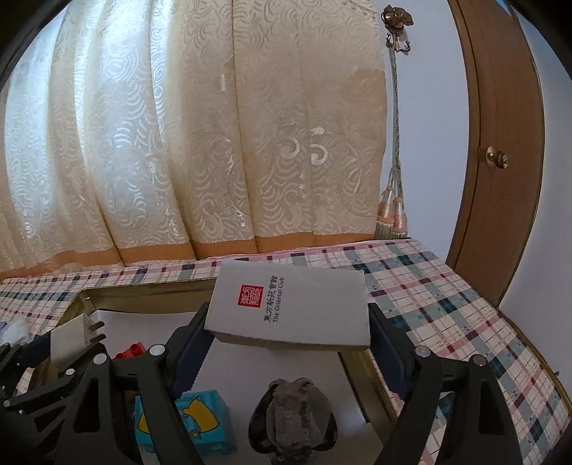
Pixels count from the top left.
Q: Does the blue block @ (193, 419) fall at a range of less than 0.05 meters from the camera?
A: no
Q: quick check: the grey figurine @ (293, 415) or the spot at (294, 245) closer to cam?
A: grey figurine @ (293, 415)
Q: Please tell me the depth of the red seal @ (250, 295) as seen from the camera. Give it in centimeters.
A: 10.1
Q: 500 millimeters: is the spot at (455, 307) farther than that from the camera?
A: no
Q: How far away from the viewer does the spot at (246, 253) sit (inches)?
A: 13.3
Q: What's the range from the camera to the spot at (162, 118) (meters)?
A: 0.220
